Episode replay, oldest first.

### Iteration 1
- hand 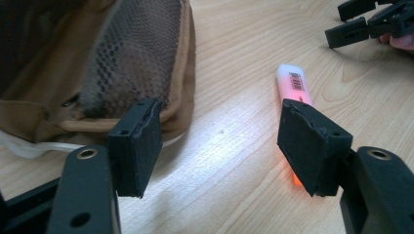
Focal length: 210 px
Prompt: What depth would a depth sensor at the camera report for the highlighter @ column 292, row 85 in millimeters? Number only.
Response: 187

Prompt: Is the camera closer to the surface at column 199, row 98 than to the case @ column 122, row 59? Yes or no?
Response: No.

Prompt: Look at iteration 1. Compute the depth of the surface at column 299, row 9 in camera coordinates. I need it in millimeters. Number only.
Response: 323

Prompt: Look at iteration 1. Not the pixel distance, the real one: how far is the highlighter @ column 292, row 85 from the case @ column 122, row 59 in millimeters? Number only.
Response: 140


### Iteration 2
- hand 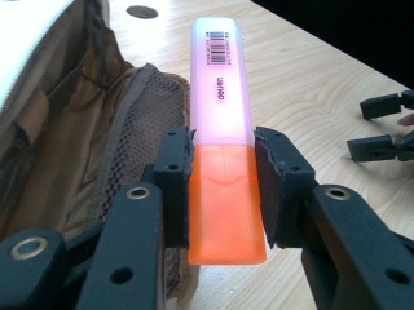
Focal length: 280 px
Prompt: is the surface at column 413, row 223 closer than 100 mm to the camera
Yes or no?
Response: No.

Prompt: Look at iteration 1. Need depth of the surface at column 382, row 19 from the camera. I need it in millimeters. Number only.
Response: 211

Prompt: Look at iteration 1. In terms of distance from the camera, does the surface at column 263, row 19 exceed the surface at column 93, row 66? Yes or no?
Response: Yes.

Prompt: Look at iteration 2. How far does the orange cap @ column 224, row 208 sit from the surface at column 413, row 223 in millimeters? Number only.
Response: 255

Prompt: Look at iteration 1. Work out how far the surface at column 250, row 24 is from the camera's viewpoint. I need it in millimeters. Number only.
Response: 278

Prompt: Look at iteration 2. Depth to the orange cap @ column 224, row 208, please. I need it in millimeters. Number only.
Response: 82

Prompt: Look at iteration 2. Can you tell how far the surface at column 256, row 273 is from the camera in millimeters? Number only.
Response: 195

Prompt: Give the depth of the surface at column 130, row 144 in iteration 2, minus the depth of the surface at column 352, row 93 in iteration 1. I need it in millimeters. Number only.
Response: -29

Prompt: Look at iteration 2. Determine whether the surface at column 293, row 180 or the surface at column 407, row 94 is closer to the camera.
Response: surface at column 293, row 180

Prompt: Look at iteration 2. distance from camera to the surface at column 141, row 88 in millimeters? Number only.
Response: 227

